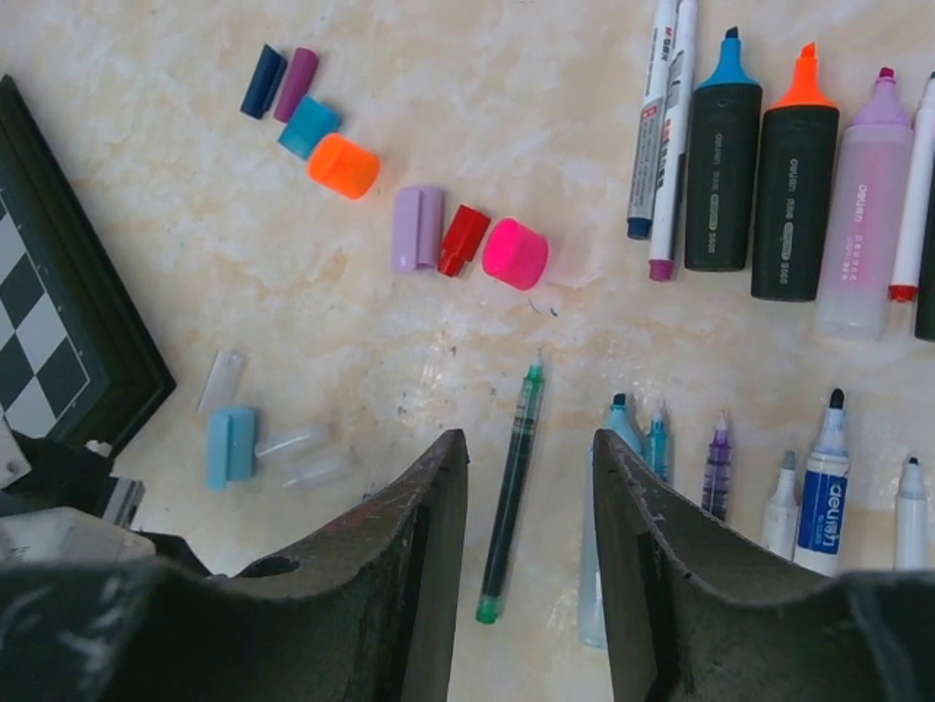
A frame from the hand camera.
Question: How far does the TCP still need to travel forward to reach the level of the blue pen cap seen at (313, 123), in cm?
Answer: 23.3 centimeters

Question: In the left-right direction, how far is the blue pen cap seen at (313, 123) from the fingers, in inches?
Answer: 4.8 inches to the left

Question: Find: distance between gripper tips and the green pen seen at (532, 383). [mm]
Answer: 133 millimeters

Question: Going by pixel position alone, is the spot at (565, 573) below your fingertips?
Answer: yes

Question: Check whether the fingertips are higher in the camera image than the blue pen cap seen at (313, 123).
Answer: no

